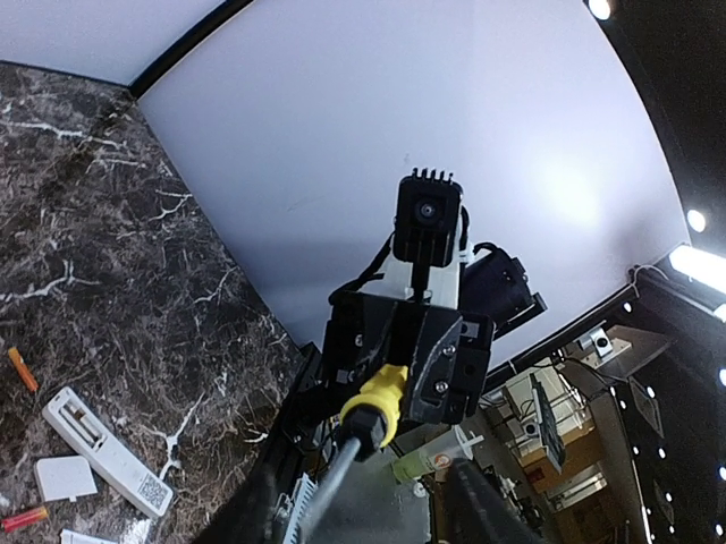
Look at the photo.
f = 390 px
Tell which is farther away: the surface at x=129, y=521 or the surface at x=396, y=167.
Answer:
the surface at x=396, y=167
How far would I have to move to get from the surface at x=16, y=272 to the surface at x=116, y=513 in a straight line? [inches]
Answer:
10.1 inches
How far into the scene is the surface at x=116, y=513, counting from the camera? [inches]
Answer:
10.3 inches
